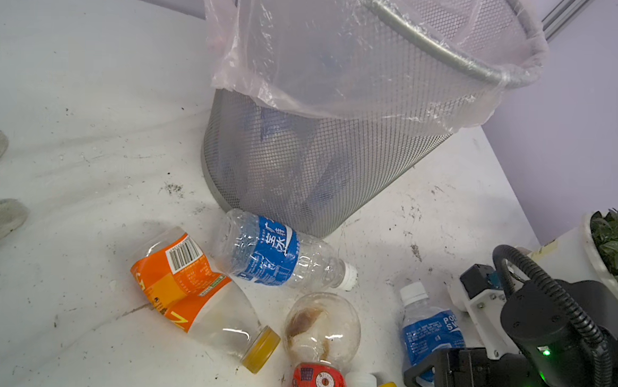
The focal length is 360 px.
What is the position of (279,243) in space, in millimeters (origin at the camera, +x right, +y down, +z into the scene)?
(-30, 48, 352)

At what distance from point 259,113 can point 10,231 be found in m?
0.242

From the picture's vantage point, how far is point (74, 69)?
432mm

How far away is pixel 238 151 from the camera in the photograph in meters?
0.357

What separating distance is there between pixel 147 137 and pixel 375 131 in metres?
0.286

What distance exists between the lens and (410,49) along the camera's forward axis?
219mm

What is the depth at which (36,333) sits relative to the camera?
27.9 centimetres

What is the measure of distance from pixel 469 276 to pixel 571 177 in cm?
51.1

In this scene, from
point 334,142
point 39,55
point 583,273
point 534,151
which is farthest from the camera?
point 534,151

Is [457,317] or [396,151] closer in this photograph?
[396,151]

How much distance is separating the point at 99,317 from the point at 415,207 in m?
0.474

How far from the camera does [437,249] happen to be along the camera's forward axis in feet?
1.862

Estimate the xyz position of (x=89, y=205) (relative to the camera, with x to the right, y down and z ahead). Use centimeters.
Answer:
(-22.2, 1.3, 35.5)

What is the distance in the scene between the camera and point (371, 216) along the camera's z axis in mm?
537

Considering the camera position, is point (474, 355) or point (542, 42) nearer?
point (542, 42)

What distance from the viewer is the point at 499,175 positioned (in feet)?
2.575

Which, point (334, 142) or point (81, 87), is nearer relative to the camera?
point (334, 142)

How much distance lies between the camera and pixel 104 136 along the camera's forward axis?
0.404 m

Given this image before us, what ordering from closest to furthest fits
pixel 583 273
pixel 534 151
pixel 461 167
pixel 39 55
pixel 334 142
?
pixel 334 142
pixel 39 55
pixel 583 273
pixel 461 167
pixel 534 151

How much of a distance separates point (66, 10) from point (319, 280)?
455mm

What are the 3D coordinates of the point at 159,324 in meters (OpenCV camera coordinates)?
(-0.142, 0.116, 0.325)

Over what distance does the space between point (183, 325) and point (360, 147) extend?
20.7 cm

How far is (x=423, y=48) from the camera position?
217 millimetres
